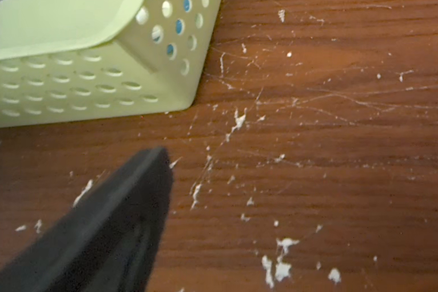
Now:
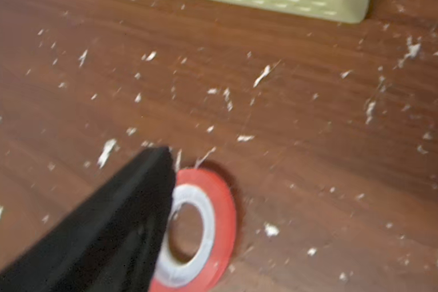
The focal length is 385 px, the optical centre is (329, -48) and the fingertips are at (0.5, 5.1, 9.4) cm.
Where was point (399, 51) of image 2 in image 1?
[227, 126]
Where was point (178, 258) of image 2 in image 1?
out of view
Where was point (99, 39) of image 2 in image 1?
out of view
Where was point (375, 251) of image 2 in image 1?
out of view
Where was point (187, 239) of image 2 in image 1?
out of view
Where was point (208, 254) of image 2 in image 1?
out of view
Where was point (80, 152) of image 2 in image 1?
out of view
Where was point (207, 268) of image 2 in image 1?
out of view
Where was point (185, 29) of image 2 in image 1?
out of view
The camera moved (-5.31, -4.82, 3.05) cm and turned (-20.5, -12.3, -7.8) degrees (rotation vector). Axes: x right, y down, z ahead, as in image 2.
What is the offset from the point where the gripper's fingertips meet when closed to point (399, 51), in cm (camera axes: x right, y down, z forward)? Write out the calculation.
In image 1: (227, 126)
Lens distortion: small
Corrected for the turn = (227, 126) rotated by (20.5, 12.3, 7.8) degrees = (306, -34)
Shift in x = 306 − 399 = -93 px
Pixels from centre = 306 − 329 = -23 px
Depth = (focal length × move right − pixels from centre × move ahead) / shift = (385 × (-5.31) − (-23) × 3.05) / (-93) = (-2044.35 − (-70.15)) / (-93) = -1974.2 / (-93) = 21.2 cm
Right of the camera ≈ 3.9 cm
Down from the camera ≈ 5.0 cm
Offset = (right, down, depth) − fingertips = (3.9, 5.0, 21.2) − (0.5, 5.1, 9.4) = (3.4, -0.1, 11.8) cm
Between the fingers? no
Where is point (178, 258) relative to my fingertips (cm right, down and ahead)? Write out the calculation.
In image 1: out of view, so can't triangulate
Estimated depth ≈ 20.1 cm
Right of the camera ≈ -7.9 cm
Down from the camera ≈ 14.9 cm
Offset = (right, down, depth) − fingertips = (-7.9, 14.9, 20.1) − (0.5, 5.1, 9.4) = (-8.4, 9.8, 10.7) cm
Between the fingers? no
